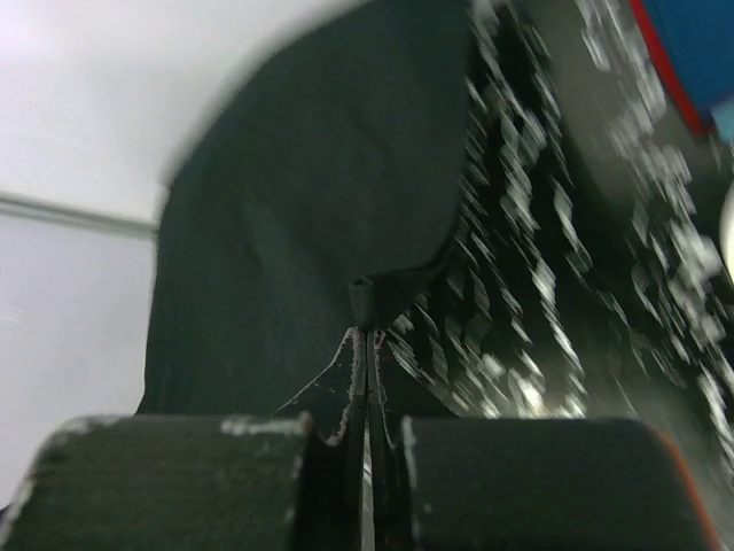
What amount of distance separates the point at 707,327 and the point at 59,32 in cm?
68.8

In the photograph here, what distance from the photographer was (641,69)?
415 millimetres

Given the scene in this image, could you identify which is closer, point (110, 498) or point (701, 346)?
point (110, 498)

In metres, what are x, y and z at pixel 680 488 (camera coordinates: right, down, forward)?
(0.022, 0.015, 0.032)

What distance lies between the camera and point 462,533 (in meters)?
0.029

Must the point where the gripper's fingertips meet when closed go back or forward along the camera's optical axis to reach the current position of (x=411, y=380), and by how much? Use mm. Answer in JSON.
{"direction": "back", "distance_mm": 50}

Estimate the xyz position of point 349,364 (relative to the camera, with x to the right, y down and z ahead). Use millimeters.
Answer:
(-6, 21, 111)

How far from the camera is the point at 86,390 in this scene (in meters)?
0.792

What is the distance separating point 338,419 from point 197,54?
57.9 centimetres

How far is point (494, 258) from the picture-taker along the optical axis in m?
0.489

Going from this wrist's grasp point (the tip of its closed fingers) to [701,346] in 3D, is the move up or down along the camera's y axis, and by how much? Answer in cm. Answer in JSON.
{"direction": "down", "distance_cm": 3.4}

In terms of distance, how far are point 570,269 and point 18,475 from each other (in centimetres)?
85.2

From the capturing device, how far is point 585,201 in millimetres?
433

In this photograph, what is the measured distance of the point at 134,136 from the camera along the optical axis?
658mm

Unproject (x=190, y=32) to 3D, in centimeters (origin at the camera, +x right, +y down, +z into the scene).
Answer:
(-20.4, -27.9, 50.1)

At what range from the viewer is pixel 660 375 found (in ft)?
1.232

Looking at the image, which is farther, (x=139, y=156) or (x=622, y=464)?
(x=139, y=156)

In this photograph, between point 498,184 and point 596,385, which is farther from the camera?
point 498,184

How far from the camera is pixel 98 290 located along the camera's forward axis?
0.850 metres

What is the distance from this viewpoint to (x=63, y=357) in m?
0.779

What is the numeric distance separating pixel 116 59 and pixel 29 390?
55.7 centimetres

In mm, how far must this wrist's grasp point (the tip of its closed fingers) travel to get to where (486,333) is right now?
360

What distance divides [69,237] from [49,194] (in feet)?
0.301

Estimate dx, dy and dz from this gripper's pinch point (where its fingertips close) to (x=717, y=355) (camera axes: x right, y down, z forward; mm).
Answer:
(276, 40, 203)

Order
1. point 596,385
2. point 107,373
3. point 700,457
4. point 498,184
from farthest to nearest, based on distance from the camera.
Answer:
point 107,373 > point 498,184 > point 596,385 > point 700,457

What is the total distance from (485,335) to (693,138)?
25.9 cm

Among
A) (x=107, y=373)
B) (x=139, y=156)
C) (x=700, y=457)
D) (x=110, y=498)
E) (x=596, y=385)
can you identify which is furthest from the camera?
(x=107, y=373)
